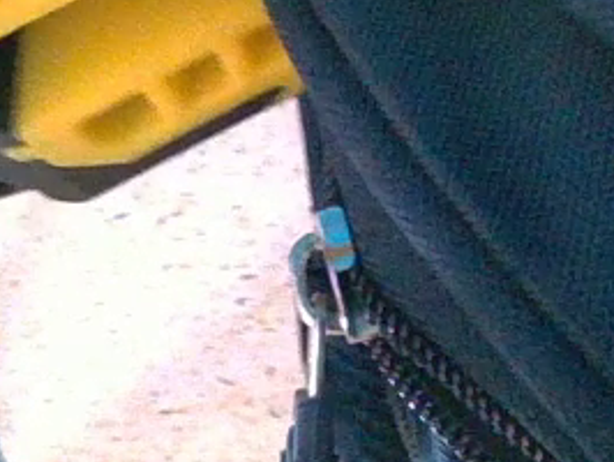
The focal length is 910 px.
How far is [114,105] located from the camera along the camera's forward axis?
11.9cm

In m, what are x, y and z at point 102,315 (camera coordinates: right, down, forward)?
(-0.080, 0.033, 0.353)

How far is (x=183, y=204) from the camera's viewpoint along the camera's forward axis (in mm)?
321

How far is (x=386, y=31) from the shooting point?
0.315 ft

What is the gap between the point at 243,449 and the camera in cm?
29.0

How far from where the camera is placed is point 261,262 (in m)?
0.290

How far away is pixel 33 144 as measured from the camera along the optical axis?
0.113 metres

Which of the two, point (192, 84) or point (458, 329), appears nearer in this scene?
point (458, 329)

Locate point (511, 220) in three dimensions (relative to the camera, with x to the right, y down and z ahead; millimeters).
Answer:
(20, -1, 89)

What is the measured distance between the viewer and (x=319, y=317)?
109 mm

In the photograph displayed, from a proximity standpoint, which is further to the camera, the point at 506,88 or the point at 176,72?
the point at 176,72

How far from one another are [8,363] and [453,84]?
0.353 meters

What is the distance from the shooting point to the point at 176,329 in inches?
12.57

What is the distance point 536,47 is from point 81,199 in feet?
0.225

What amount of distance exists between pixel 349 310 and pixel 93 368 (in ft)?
0.882

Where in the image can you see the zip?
(520,451)

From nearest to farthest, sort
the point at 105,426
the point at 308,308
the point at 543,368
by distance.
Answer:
the point at 543,368
the point at 308,308
the point at 105,426

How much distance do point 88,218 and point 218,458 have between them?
12.0 centimetres
